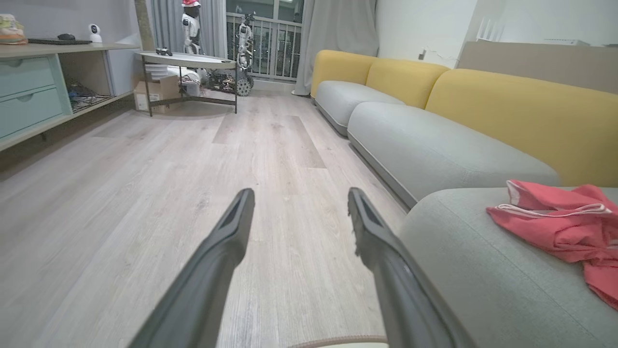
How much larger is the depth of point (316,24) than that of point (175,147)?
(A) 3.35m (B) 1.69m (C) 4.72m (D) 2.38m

B

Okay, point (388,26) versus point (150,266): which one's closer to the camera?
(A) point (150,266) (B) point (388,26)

A

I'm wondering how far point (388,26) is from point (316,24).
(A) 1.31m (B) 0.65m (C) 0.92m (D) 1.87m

C

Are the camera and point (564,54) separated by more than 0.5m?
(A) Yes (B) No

A

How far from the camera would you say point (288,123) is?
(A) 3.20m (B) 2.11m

B

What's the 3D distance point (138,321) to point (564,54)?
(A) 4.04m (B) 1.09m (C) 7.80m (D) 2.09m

D

